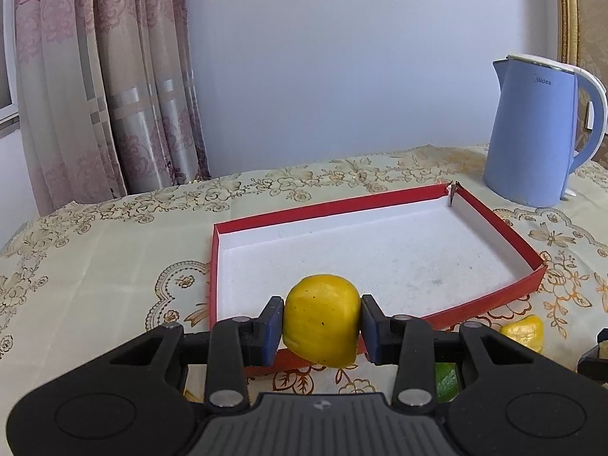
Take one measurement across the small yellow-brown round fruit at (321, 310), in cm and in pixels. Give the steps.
Physical size ~ 4.1 cm
Edge pixels: (317, 363), (325, 274)
Size in pixels = sqrt((325 - 317)**2 + (363 - 274)**2) = 89 px
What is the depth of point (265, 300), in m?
0.30
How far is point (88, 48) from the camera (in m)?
0.54
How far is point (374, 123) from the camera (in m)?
1.10
